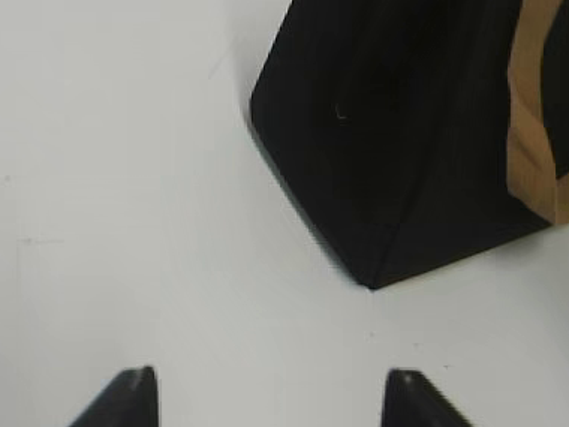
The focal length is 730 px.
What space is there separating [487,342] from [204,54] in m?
0.25

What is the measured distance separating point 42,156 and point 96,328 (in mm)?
112

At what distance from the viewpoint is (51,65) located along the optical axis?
1.468ft

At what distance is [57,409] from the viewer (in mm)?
316

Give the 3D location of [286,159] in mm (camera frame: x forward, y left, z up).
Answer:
(418, -1, 31)

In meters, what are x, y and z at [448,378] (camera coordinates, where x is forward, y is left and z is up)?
(0.374, -0.083, -0.083)

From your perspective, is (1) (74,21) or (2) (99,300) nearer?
(2) (99,300)

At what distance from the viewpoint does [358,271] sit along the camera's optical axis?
393mm

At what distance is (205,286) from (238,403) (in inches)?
2.52

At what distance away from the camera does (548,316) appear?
1.363ft

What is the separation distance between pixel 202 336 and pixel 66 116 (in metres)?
0.16

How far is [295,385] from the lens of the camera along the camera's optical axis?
0.35m

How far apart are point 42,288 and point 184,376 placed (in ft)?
0.27

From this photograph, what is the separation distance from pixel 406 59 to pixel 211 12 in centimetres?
22.8

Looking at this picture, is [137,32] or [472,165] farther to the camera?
[137,32]

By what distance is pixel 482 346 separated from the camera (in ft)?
1.28

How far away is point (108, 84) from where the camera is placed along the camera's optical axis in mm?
448

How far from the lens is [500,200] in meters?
0.39

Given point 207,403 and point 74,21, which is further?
point 74,21

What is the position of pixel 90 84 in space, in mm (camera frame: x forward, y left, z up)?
(444, 118, 78)

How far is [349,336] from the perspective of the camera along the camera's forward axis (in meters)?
0.38
